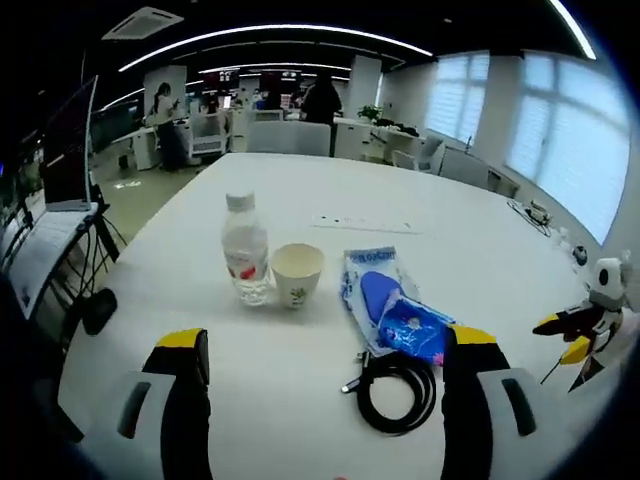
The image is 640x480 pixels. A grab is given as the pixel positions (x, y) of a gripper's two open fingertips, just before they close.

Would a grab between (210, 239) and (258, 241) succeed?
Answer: No

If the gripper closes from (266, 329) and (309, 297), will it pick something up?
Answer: No

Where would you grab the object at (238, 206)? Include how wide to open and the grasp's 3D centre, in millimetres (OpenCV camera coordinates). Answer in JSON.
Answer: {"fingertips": [[220, 232], [276, 210]], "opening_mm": 72, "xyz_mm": [-84, -18, 219]}

